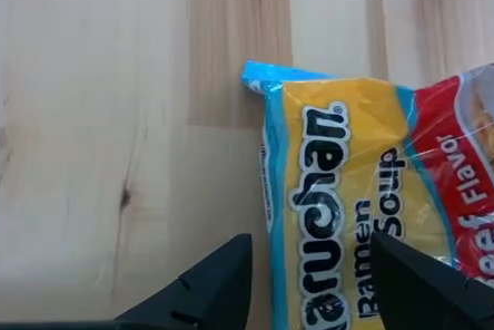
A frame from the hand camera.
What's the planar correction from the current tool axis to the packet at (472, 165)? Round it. You'd move 2 inches to the right and 1 inch up.
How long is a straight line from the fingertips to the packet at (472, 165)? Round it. That's about 2 inches.
